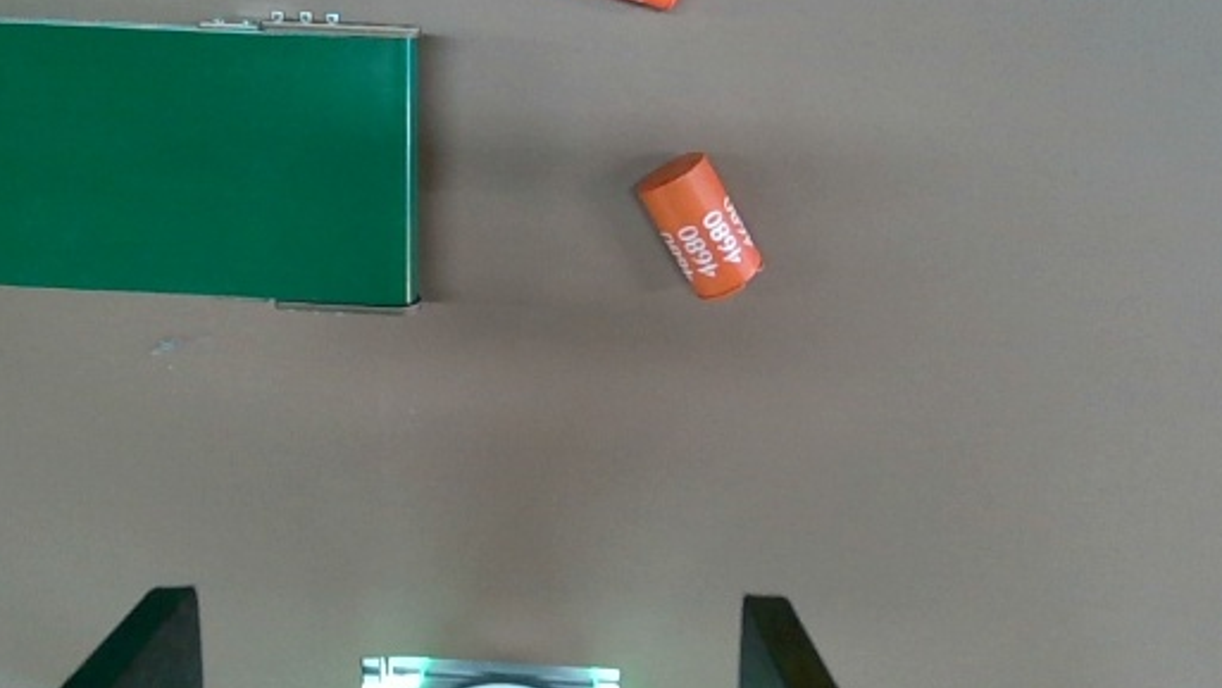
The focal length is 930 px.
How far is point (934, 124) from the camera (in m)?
0.555
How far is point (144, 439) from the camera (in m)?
0.646
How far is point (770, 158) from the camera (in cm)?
56.6
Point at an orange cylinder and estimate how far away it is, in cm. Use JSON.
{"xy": [684, 196], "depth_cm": 53.2}
